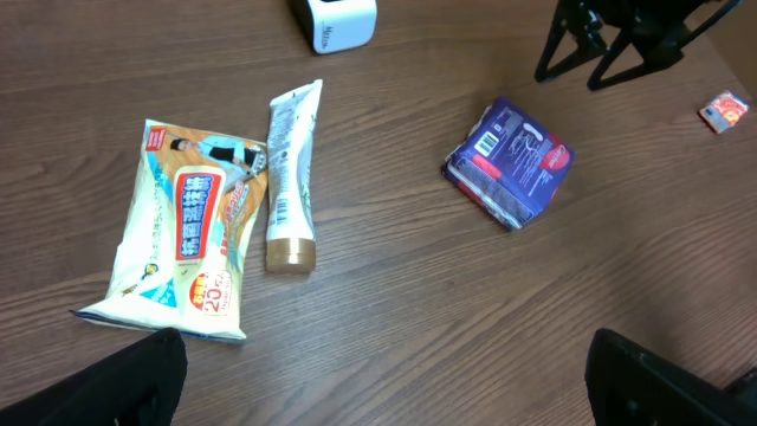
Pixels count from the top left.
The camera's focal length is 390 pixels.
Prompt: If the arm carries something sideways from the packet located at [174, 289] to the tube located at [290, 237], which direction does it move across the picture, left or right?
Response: right

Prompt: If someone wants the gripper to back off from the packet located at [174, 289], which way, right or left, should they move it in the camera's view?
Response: right

